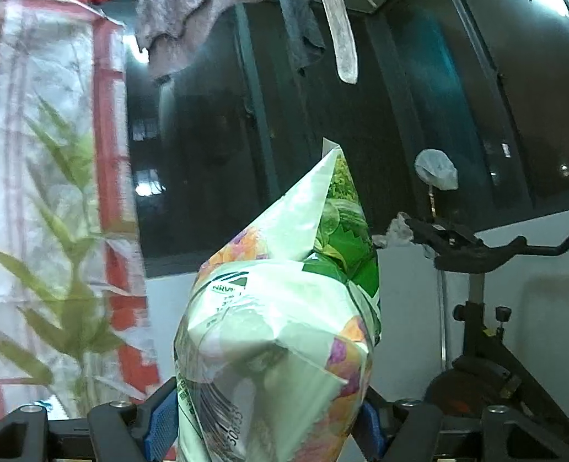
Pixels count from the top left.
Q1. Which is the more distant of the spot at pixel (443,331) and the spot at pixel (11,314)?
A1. In terms of distance to the camera, between the spot at pixel (443,331) and the spot at pixel (11,314) the larger belongs to the spot at pixel (443,331).

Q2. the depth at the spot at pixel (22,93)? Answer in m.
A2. The distance from the camera to the spot at pixel (22,93) comes out to 0.67 metres.

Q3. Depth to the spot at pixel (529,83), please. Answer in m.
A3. The distance from the camera to the spot at pixel (529,83) comes out to 1.28 metres.

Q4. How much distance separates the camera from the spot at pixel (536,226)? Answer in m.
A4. Measured from the camera, the spot at pixel (536,226) is 1.22 metres away.

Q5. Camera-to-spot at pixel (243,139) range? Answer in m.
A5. From the look of it, the spot at pixel (243,139) is 1.57 metres from the camera.

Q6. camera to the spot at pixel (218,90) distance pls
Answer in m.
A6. From the look of it, the spot at pixel (218,90) is 1.57 metres from the camera.

